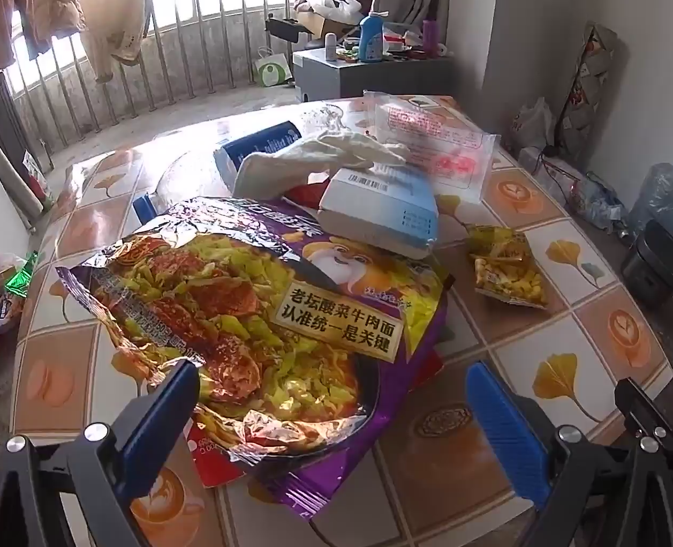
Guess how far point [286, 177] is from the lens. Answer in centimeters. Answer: 24.8 cm
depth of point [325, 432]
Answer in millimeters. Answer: 112 mm
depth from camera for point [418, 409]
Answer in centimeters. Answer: 18.7 cm
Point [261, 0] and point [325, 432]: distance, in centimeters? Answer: 241.8 cm
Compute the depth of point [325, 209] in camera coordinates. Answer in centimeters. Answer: 18.1 cm
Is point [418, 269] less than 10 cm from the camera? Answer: No
